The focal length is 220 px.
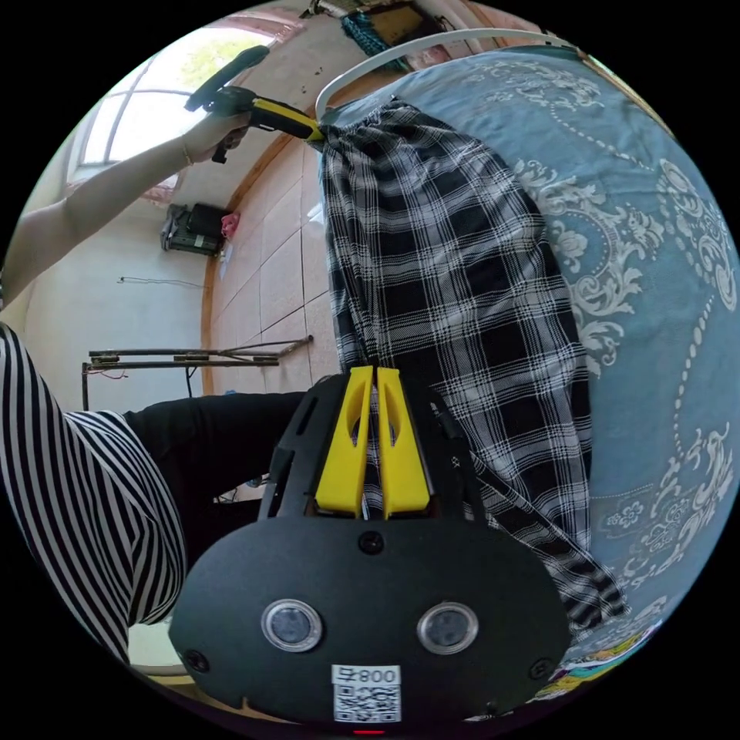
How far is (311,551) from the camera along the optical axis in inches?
1.64

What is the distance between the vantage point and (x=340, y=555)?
4.2cm
